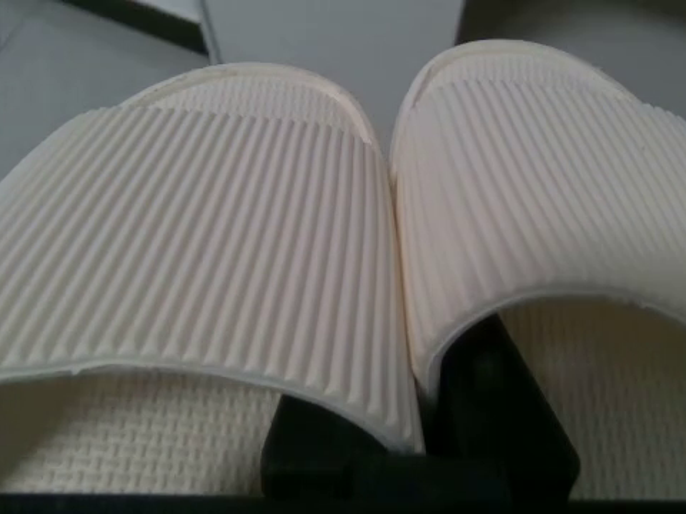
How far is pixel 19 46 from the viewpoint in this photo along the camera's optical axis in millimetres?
1009

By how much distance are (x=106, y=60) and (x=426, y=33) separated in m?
0.846

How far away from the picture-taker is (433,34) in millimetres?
389

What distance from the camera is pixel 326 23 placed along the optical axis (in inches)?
16.99

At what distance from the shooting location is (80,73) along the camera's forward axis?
970mm

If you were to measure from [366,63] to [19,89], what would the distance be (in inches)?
34.27

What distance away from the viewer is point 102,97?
3.086 ft

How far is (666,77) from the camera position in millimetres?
430

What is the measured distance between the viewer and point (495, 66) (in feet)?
0.518

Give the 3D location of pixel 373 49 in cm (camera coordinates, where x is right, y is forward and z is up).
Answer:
(2.8, 43.0, 19.5)

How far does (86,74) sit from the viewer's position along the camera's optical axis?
0.967m

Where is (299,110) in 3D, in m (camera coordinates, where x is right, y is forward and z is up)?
(-0.015, 0.153, 0.048)

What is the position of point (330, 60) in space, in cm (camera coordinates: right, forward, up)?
(-1.3, 46.5, 19.8)

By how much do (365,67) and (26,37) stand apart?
37.53 inches

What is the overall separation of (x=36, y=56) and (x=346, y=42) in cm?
88.6

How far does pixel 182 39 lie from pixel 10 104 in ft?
1.200

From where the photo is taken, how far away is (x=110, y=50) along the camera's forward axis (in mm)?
990
